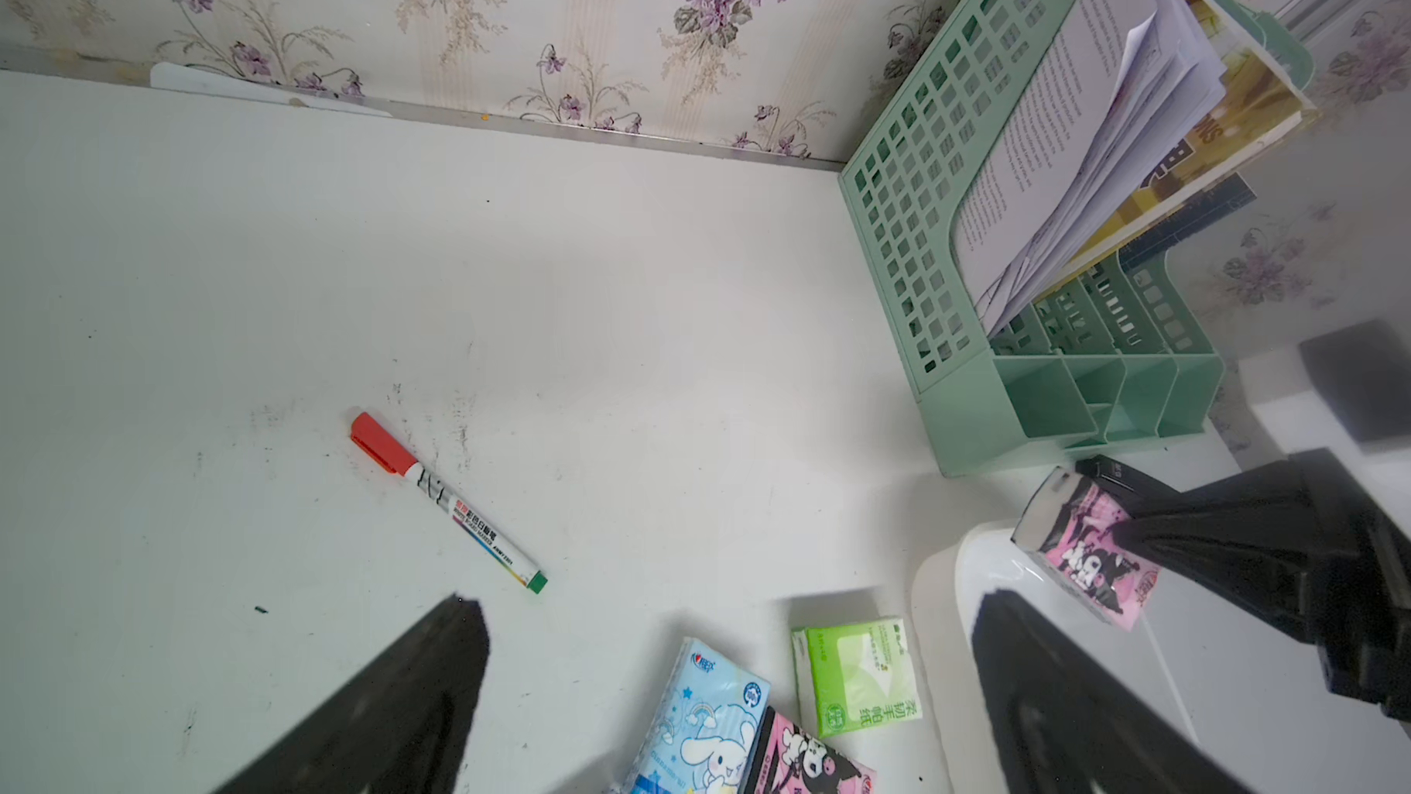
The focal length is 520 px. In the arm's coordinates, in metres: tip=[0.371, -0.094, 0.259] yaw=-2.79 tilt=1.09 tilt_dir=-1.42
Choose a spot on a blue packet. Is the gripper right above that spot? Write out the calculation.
Blue packet: at (699, 744)
Going straight down, the gripper lands at: (573, 669)
Offset right in the image ≈ 0.066 m
Offset up in the image ≈ -0.031 m
Image right, in the arm's axes = (cos(yaw), sin(yaw)) = (cos(-2.79), sin(-2.79)) = (-0.939, -0.344)
Image up, in the arm's axes = (-sin(yaw), cos(yaw)) = (0.344, -0.939)
Move = offset right × image right + offset up × image up = 0.066 × (-0.939, -0.344) + (-0.031) × (0.344, -0.939) = (-0.073, 0.006) m
New position = tip + move = (0.371, -0.094) + (-0.073, 0.006) = (0.298, -0.088) m
Distance to move = √((-0.073)² + 0.006²) = 0.073 m
Lined up (within 0.02 m)? 0.073 ≥ 0.02, so no
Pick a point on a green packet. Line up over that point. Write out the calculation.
Green packet: at (854, 666)
Going straight down, the gripper lands at: (573, 669)
Offset right in the image ≈ 0.165 m
Offset up in the image ≈ 0.002 m
Image right, in the arm's axes = (cos(yaw), sin(yaw)) = (cos(-2.79), sin(-2.79)) = (-0.939, -0.344)
Image up, in the arm's axes = (-sin(yaw), cos(yaw)) = (0.344, -0.939)
Move = offset right × image right + offset up × image up = 0.165 × (-0.939, -0.344) + 0.002 × (0.344, -0.939) = (-0.154, -0.059) m
New position = tip + move = (0.371, -0.094) + (-0.154, -0.059) = (0.217, -0.153) m
Distance to move = √((-0.154)² + (-0.059)²) = 0.165 m
Already lined up (within 0.02 m)? 0.165 ≥ 0.02, so no
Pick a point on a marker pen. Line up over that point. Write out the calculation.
Marker pen: at (374, 440)
Going straight down, the gripper lands at: (573, 669)
Offset right in the image ≈ -0.131 m
Offset up in the image ≈ 0.105 m
Image right, in the arm's axes = (cos(yaw), sin(yaw)) = (cos(-2.79), sin(-2.79)) = (-0.939, -0.344)
Image up, in the arm's axes = (-sin(yaw), cos(yaw)) = (0.344, -0.939)
Move = offset right × image right + offset up × image up = -0.131 × (-0.939, -0.344) + 0.105 × (0.344, -0.939) = (0.159, -0.054) m
New position = tip + move = (0.371, -0.094) + (0.159, -0.054) = (0.530, -0.148) m
Distance to move = √(0.159² + (-0.054)²) = 0.168 m
Already lined up (within 0.02 m)? 0.168 ≥ 0.02, so no
